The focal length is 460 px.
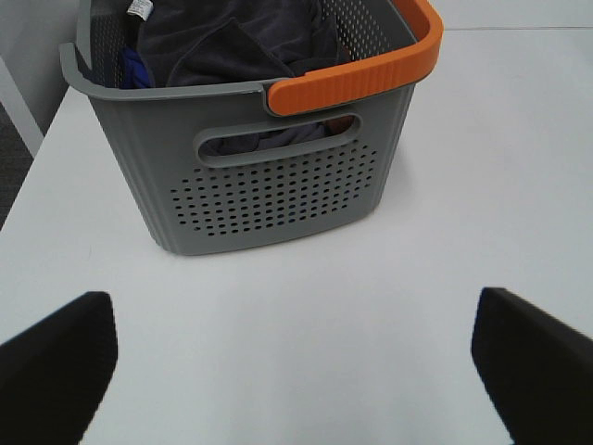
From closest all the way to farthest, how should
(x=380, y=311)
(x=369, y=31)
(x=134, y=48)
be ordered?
(x=380, y=311)
(x=369, y=31)
(x=134, y=48)

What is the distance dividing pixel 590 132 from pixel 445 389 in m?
0.384

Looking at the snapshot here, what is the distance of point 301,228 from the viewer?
0.419m

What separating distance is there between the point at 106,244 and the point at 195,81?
0.190m

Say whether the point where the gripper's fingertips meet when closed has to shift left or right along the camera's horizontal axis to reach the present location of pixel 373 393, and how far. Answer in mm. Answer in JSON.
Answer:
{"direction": "right", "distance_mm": 59}

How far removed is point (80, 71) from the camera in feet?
0.955

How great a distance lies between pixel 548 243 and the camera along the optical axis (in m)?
0.439

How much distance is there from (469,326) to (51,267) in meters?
0.369

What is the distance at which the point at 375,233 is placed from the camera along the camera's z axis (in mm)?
445

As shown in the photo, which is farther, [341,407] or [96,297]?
[341,407]

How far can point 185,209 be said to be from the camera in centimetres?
36.2

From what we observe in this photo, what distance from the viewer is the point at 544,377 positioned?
0.093 metres

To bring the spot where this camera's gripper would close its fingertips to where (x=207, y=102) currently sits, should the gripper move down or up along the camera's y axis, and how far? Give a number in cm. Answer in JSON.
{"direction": "up", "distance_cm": 9.3}

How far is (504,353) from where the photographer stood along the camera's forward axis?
10.7 cm

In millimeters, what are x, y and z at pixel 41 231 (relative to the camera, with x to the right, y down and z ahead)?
(-244, 28, 444)

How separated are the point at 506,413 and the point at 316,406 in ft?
0.837

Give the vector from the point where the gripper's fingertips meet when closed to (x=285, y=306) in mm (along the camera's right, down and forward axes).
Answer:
(-8, 58, 272)

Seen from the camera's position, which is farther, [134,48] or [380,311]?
[134,48]

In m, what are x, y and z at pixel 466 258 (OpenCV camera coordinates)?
(0.160, 0.052, 0.427)

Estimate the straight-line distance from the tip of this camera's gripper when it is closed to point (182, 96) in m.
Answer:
0.190

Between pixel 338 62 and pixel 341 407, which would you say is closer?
pixel 341 407

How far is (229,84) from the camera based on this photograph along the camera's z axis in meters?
0.279

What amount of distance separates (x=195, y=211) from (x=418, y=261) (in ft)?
0.680

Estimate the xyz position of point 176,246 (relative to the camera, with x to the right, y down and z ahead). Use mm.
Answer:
(-104, 39, 404)

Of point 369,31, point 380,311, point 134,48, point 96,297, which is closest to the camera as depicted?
point 96,297

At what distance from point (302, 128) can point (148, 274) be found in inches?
7.70

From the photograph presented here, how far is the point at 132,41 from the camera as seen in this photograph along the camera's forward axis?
0.557 meters
